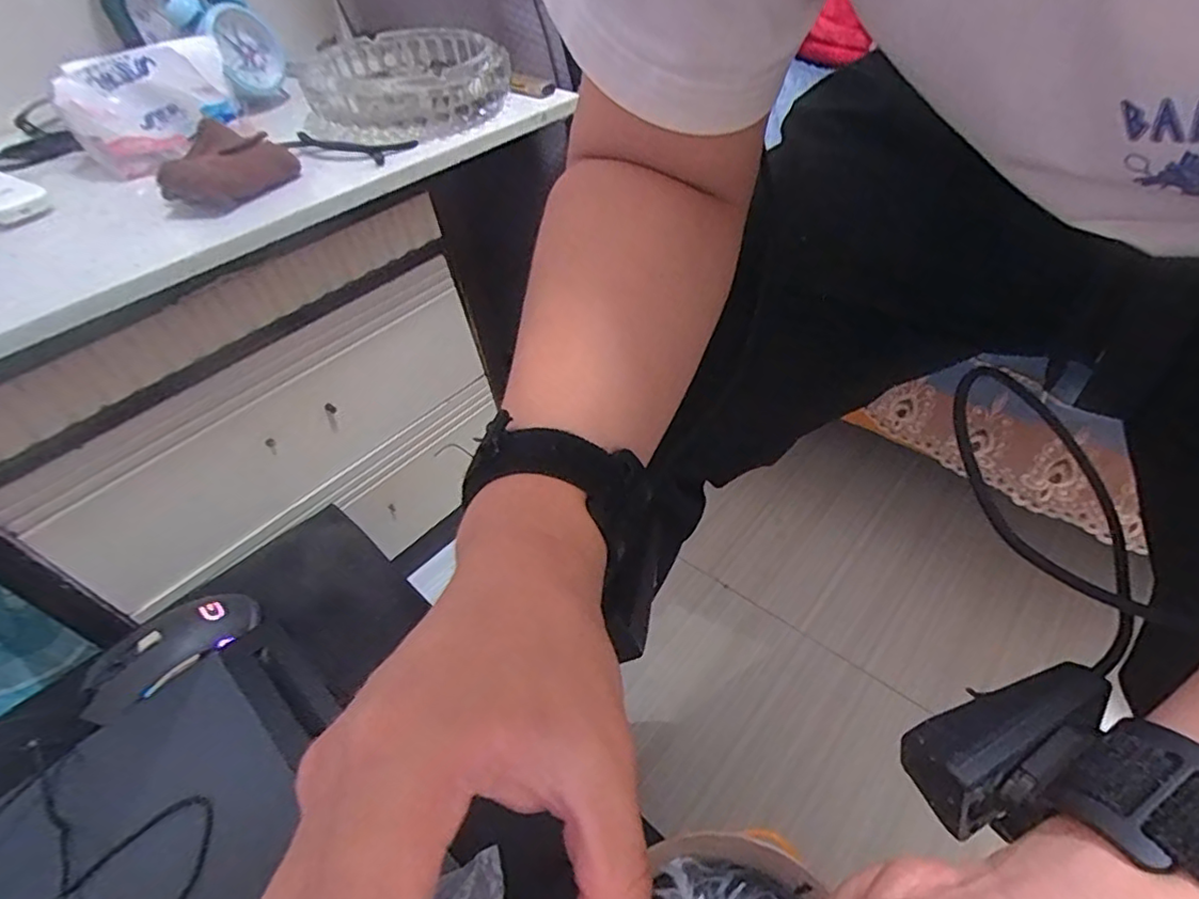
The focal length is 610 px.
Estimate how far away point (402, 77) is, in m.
0.581
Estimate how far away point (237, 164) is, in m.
0.471
